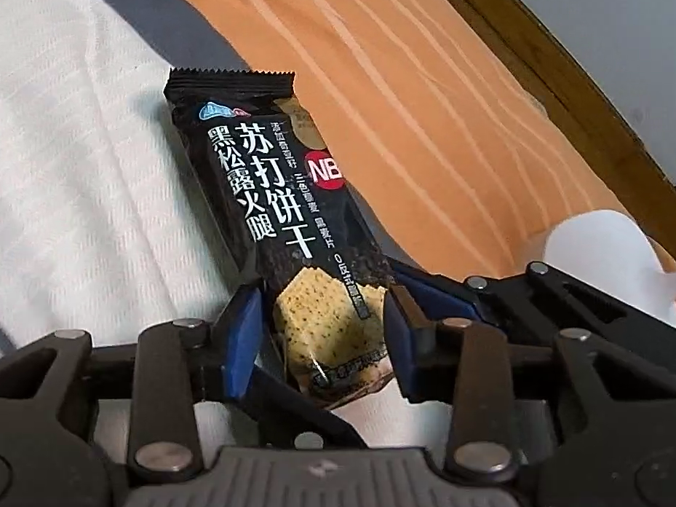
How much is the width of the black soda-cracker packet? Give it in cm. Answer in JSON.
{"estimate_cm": 4.3}
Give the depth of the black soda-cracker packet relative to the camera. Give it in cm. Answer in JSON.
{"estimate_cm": 17.2}
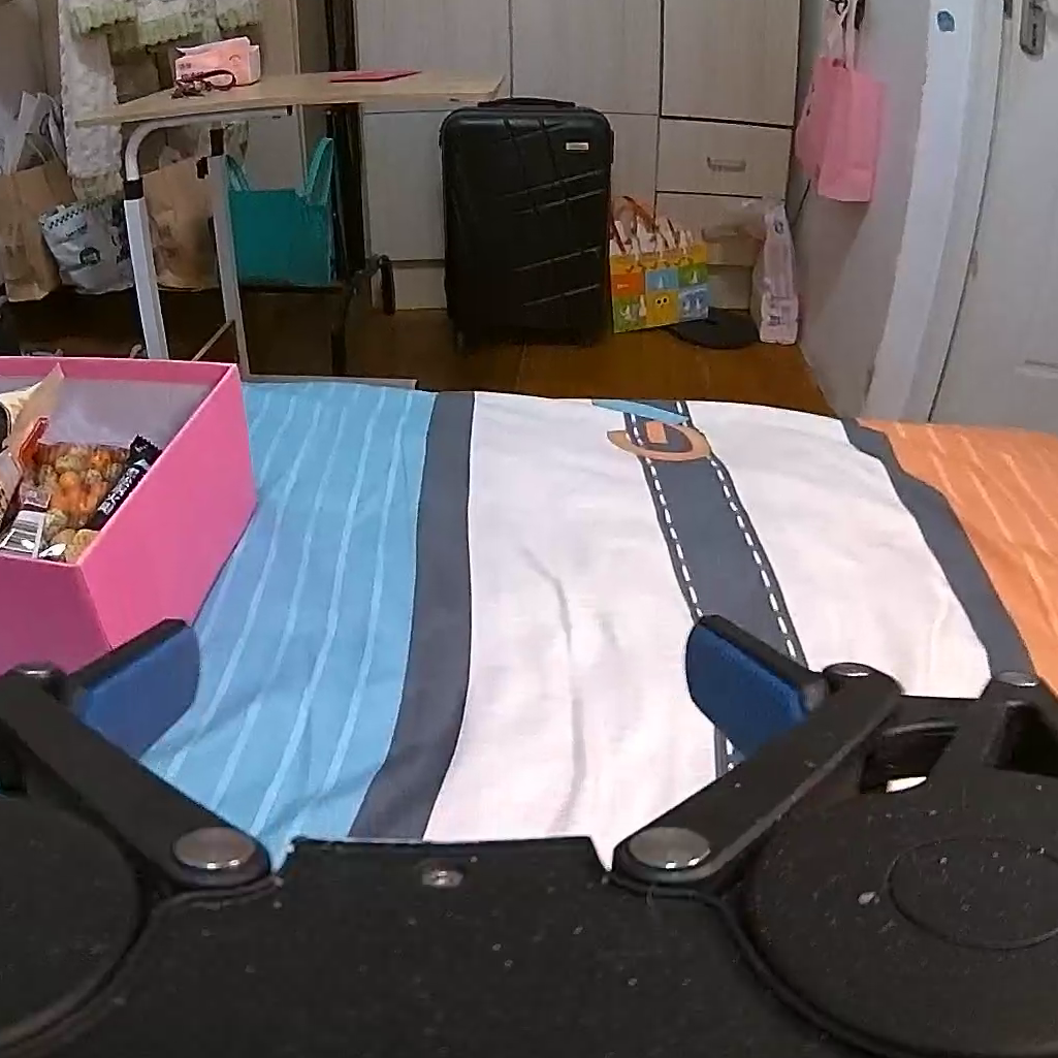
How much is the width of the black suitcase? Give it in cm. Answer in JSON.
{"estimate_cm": 34.5}
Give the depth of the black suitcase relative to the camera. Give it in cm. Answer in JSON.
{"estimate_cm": 148.9}
